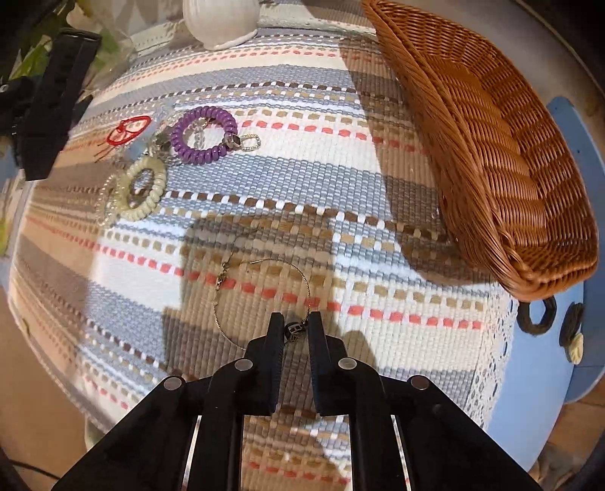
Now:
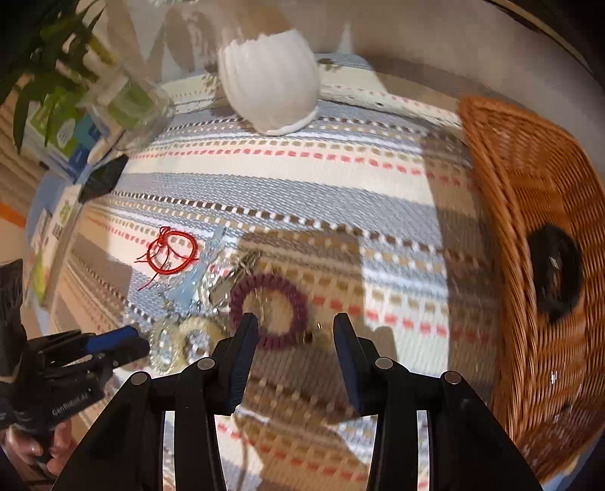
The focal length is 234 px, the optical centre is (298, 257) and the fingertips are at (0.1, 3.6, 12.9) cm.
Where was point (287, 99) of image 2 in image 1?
[231, 18]
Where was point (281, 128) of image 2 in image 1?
[226, 42]
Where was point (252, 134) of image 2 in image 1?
[203, 52]
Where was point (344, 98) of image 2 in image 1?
[279, 23]
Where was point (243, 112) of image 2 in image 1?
[196, 34]
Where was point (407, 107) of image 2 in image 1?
[329, 24]
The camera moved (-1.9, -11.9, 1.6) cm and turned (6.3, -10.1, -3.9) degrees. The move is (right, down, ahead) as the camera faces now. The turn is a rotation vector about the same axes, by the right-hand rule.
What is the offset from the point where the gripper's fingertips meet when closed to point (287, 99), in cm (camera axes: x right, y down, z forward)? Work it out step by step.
Match in image 1: (231, 18)
Lens distortion: too large to triangulate
Estimated depth ≈ 16.9 cm
Right of the camera ≈ -0.9 cm
Down from the camera ≈ -13.7 cm
From the fingertips = (right, down, depth) - fingertips = (-0.9, -13.7, 16.9) - (0.1, 3.6, 12.9) = (-1.0, -17.3, 4.0) cm
Would closing now pinch that exact spot? no
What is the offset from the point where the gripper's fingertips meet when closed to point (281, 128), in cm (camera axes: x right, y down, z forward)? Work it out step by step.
Match in image 1: (226, 42)
Lens distortion: too large to triangulate
Estimated depth ≈ 20.8 cm
Right of the camera ≈ -1.6 cm
Down from the camera ≈ -13.0 cm
From the fingertips = (right, down, depth) - fingertips = (-1.6, -13.0, 20.8) - (0.1, 3.6, 12.9) = (-1.7, -16.6, 7.9) cm
Would closing now pinch that exact spot? no
